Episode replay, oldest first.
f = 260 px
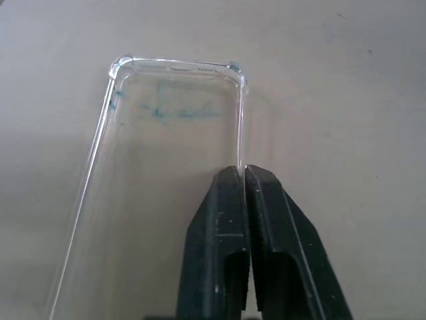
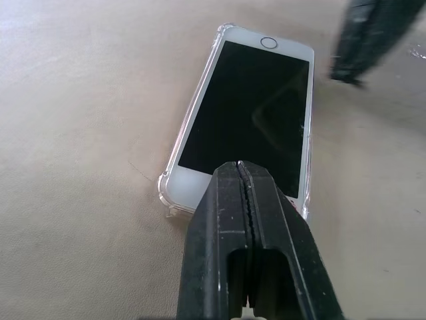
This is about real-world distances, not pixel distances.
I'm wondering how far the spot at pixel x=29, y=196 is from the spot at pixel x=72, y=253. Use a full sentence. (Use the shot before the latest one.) distance from the spot at pixel x=72, y=253 to the spot at pixel x=29, y=196 is roughly 29 mm
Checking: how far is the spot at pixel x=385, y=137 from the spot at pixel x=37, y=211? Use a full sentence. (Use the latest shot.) The distance from the spot at pixel x=385, y=137 to the spot at pixel x=37, y=211 is 163 mm.
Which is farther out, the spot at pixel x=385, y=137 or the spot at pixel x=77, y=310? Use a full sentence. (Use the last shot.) Seen from the camera, of the spot at pixel x=385, y=137 and the spot at pixel x=77, y=310 the further one is the spot at pixel x=385, y=137.
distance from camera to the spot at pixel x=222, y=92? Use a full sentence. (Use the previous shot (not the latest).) Measured from the camera, the spot at pixel x=222, y=92 is 116 mm away.
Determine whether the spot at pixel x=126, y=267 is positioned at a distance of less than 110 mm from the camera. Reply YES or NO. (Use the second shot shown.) YES
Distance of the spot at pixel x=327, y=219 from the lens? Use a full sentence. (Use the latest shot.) The camera's distance to the spot at pixel x=327, y=219 comes out to 106 mm.
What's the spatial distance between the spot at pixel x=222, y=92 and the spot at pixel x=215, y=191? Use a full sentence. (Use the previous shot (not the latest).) The actual distance between the spot at pixel x=222, y=92 and the spot at pixel x=215, y=191 is close to 57 mm.
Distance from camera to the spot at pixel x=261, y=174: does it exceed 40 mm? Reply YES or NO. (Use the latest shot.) YES
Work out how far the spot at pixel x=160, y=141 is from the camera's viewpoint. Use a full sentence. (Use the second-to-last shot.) Measured from the camera, the spot at pixel x=160, y=141 is 109 mm away.
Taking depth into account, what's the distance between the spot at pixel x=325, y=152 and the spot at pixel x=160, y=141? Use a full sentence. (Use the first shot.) A straight line from the spot at pixel x=325, y=152 to the spot at pixel x=160, y=141 would be 68 mm long.
